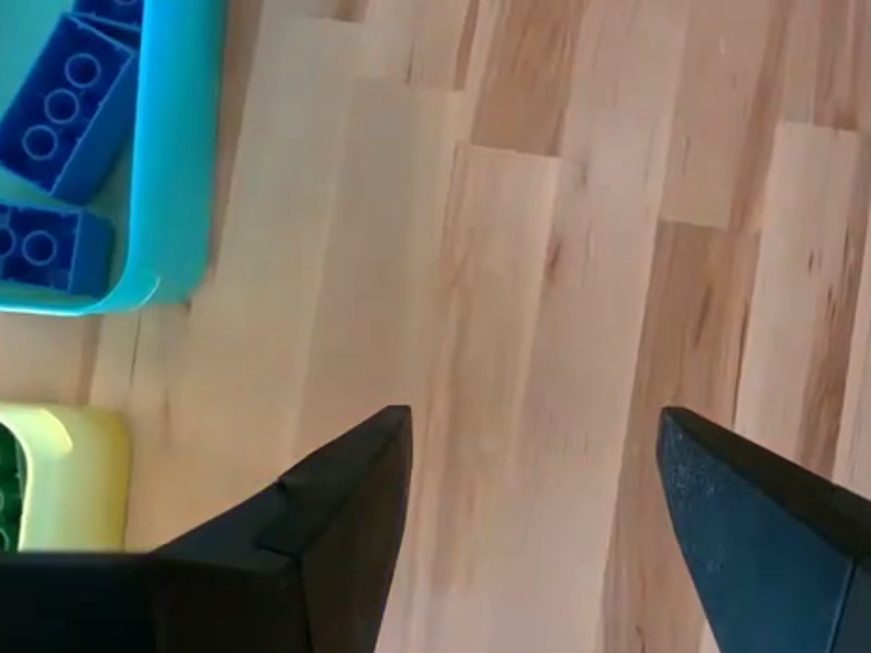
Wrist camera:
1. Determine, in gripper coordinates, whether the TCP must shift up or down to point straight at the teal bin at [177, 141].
Up.
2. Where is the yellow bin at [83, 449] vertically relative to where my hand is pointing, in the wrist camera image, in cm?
Down: 5.5 cm.
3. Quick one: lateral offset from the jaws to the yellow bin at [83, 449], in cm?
Left: 15.3 cm.
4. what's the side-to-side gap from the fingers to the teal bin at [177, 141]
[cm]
Left: 12.0 cm.
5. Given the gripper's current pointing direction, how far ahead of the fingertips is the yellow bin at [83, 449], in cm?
8.7 cm.
